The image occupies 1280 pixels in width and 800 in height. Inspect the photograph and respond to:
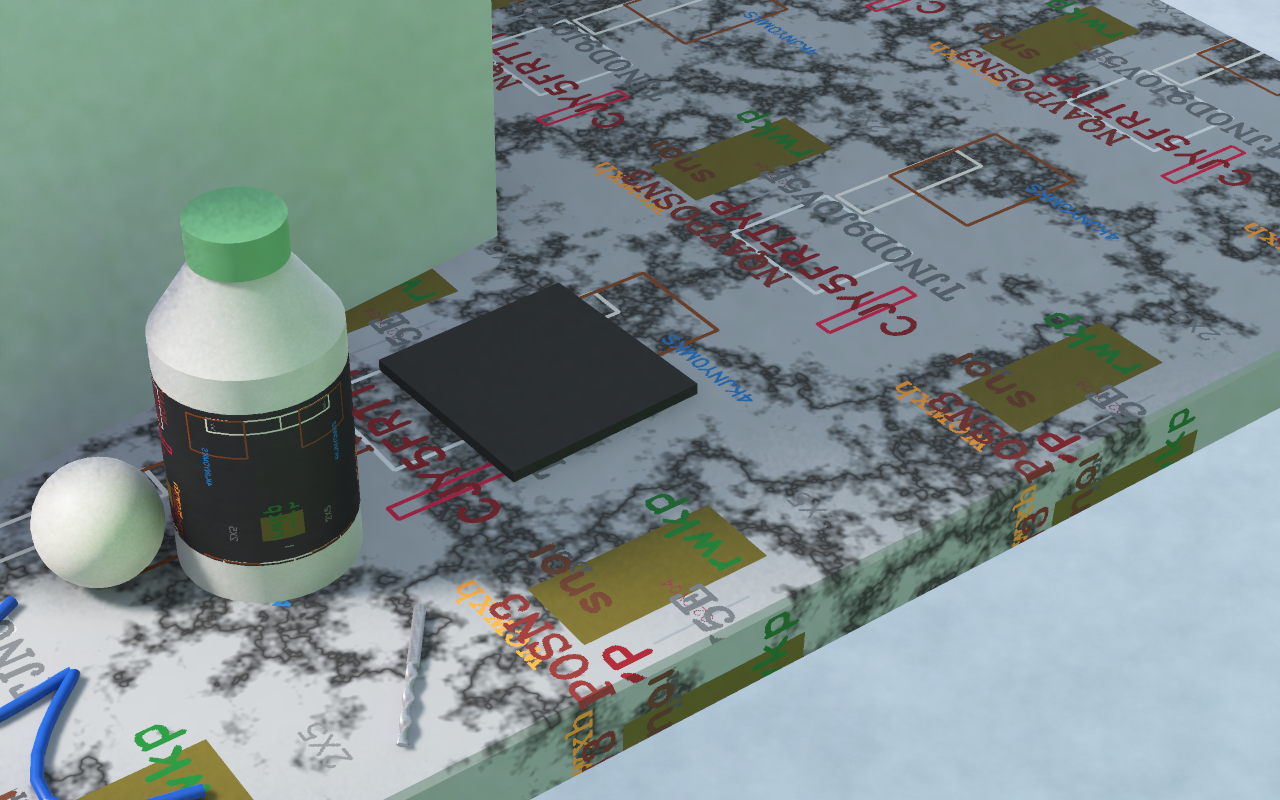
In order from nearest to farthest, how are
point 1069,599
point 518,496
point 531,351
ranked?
point 518,496 → point 531,351 → point 1069,599

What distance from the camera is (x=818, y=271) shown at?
0.817 metres

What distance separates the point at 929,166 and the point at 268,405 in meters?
0.353

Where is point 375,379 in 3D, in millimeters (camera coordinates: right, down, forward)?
(-92, -7, 758)

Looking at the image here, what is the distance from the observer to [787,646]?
2.242 ft

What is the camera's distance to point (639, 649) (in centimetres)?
65.3

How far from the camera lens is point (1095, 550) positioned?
2.044m

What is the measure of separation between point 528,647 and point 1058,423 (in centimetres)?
20.9

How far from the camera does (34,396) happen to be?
0.704 meters

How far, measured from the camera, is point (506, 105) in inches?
35.94

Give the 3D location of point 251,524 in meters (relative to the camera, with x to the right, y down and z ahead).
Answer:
(-0.115, 0.037, 0.647)

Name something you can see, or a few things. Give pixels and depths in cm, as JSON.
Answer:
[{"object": "ball", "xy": [97, 522], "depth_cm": 64.5}]

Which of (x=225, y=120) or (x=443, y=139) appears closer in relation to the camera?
(x=225, y=120)

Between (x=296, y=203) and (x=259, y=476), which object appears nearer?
(x=259, y=476)

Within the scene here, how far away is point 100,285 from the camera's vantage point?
27.69 inches

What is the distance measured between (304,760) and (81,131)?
207mm

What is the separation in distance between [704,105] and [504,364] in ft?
0.675

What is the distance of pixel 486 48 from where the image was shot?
0.782m
